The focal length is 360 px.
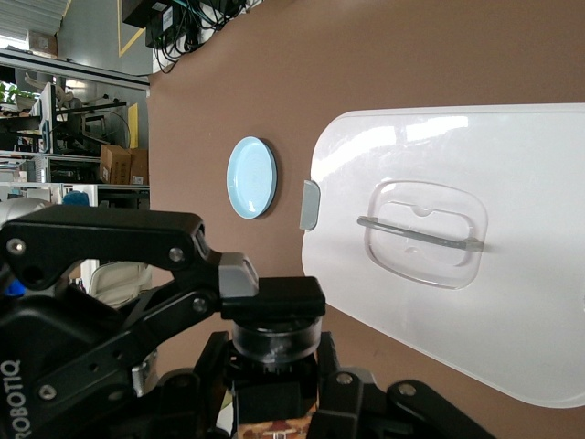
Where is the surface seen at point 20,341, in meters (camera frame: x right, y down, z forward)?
(-0.081, 0.035, 0.103)

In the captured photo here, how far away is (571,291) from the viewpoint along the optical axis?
0.254 meters

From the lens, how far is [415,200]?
34.5 centimetres

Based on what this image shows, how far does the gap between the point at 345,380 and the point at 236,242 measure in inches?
30.57

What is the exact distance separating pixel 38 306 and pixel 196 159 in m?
0.958

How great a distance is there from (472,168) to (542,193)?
56 mm

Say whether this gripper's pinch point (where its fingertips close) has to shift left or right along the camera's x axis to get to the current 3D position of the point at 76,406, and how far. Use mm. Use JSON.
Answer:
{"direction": "left", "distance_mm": 53}

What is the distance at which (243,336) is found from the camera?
11.1 cm

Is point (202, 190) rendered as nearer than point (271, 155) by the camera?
No

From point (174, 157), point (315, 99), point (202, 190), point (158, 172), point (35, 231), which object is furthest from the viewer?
point (158, 172)

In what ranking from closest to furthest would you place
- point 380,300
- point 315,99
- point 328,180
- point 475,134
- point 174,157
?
1. point 475,134
2. point 380,300
3. point 328,180
4. point 315,99
5. point 174,157

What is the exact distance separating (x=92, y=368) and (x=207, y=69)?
0.973 m

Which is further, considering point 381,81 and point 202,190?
point 202,190

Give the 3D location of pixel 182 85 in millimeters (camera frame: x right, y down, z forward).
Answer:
(-341, -411, 1067)

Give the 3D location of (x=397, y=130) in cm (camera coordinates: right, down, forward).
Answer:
(10.3, -9.1, 35.5)

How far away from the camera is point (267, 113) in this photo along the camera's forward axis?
758 millimetres

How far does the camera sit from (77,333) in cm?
10.4

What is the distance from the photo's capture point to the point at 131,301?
0.125m

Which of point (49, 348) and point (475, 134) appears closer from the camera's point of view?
point (49, 348)

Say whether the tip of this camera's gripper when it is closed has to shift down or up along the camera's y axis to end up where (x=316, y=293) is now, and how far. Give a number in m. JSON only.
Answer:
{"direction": "up", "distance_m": 0.037}

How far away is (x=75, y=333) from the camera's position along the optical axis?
0.342ft

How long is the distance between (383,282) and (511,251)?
0.130 m

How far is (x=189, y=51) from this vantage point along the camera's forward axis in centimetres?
100.0

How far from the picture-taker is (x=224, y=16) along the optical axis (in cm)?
85.2

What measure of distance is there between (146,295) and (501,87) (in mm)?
460

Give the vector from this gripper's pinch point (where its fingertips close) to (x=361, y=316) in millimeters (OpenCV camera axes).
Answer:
(86, 49, 236)

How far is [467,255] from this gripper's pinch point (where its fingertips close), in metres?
0.220
